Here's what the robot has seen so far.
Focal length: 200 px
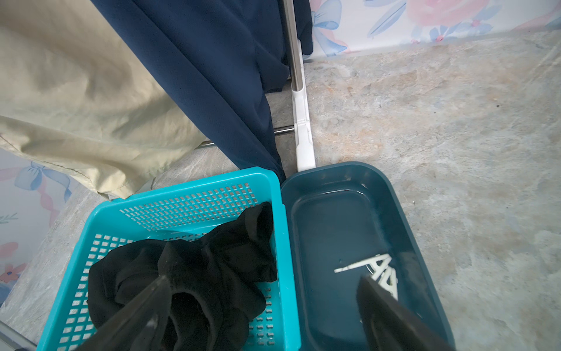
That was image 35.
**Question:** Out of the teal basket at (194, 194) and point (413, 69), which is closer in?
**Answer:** teal basket at (194, 194)

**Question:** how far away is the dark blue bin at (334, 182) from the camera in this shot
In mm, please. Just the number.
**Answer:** 337

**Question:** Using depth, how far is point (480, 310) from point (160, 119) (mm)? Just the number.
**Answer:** 476

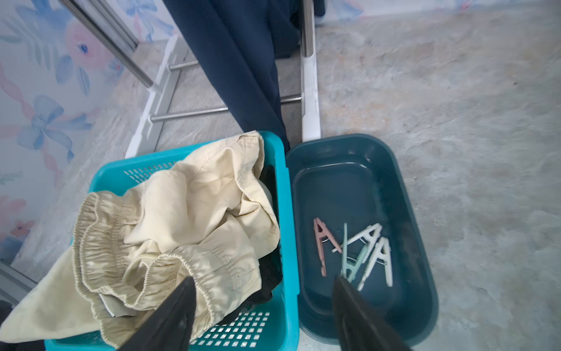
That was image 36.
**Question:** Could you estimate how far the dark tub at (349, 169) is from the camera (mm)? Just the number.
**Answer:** 345

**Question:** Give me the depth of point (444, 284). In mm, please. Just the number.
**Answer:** 261

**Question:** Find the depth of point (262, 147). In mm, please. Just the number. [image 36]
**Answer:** 285

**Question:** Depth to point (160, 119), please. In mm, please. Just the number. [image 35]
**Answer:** 283

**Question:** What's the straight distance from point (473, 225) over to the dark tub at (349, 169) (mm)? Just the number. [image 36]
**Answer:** 179

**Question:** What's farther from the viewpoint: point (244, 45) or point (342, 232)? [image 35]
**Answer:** point (342, 232)

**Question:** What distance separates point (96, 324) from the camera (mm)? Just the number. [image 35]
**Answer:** 274

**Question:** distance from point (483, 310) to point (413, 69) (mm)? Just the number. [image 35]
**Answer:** 414

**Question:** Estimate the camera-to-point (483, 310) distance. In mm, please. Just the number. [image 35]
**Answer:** 239

